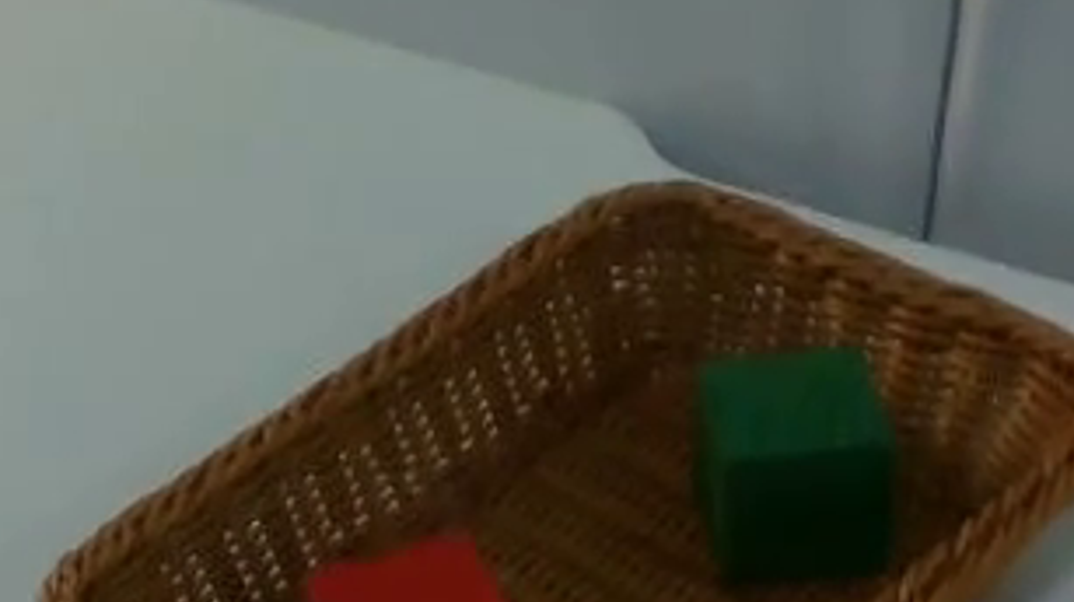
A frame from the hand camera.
[INFO] the green cube width (real) (metres): 0.05
[INFO] line length the green cube at pixel [792, 425] to the basket at pixel [523, 414] (metres): 0.11
